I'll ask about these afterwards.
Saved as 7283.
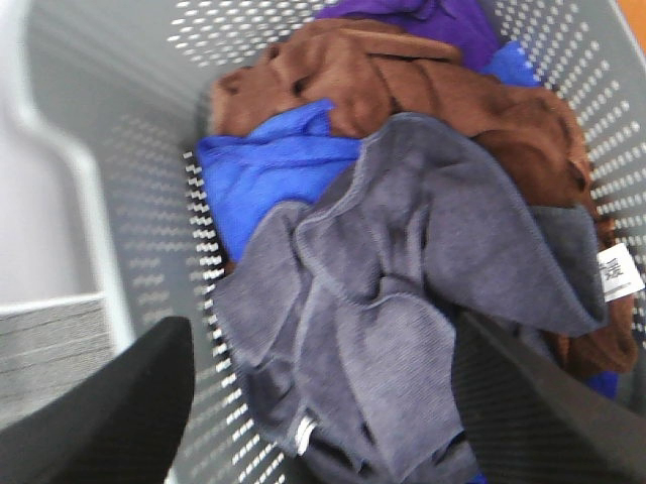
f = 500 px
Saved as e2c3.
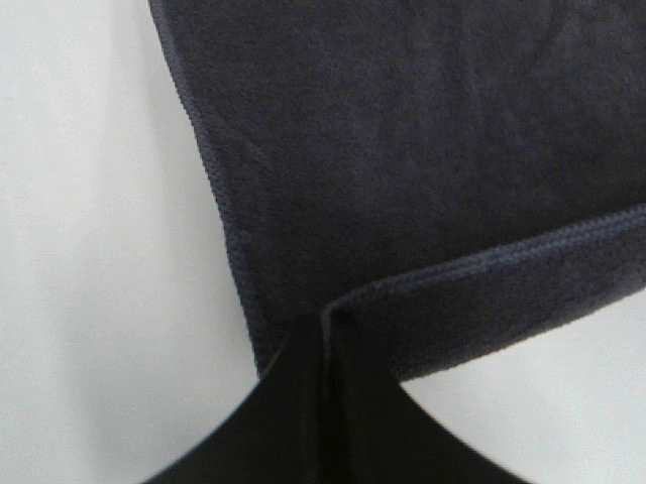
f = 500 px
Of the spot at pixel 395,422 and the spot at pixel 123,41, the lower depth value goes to the spot at pixel 395,422.
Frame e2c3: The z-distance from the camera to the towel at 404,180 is 0.202 metres.
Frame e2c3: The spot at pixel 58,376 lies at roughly 0.182 metres from the camera.
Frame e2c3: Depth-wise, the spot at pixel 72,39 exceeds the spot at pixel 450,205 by 0.031 metres.
